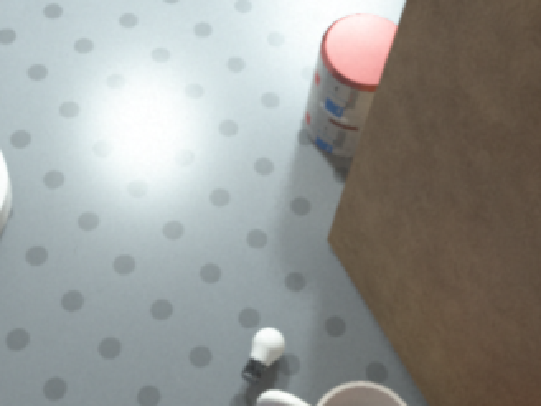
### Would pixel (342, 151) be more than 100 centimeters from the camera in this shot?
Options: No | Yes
No

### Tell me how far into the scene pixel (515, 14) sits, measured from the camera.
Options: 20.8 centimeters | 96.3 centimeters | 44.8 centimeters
44.8 centimeters

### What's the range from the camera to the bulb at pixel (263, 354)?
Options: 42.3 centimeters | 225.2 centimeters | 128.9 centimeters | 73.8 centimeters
73.8 centimeters

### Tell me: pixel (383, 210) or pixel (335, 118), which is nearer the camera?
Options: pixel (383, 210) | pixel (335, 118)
pixel (383, 210)

